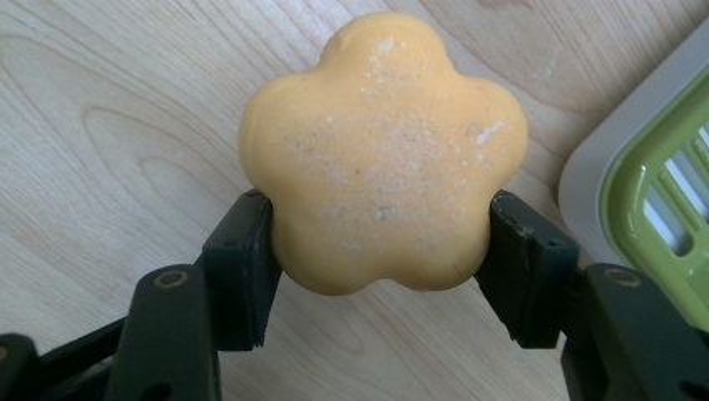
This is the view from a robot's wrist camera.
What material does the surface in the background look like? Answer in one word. Wood
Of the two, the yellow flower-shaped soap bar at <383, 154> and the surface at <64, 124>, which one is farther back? the surface at <64, 124>
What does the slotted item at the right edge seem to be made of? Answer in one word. Plastic
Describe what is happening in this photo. A black two-fingered gripper is holding a yellow-orange, flower-shaped object with whitish marks on its top. Below it is a pale surface with a wood grain pattern. At the right edge, part of a green and light grey item with slots is in view.
